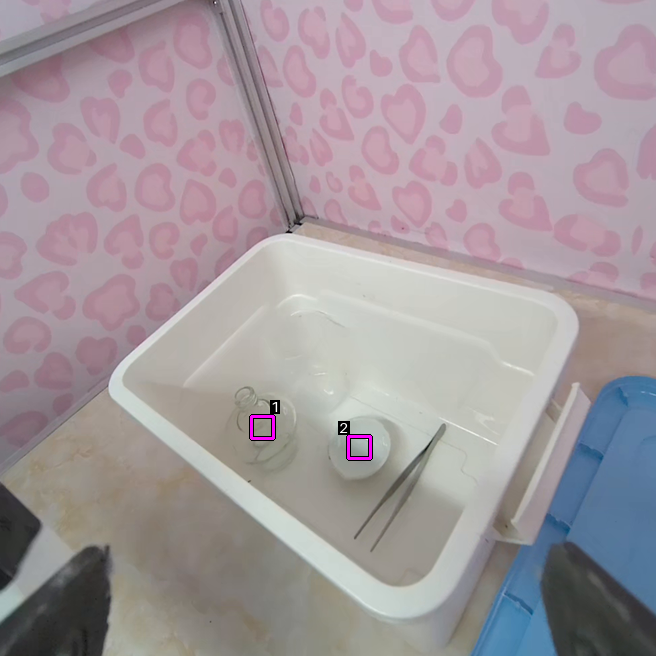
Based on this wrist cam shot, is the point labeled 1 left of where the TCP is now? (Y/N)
Y
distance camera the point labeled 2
46.2 centimeters
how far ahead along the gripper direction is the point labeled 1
30.6 centimeters
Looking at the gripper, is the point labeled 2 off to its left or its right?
Right
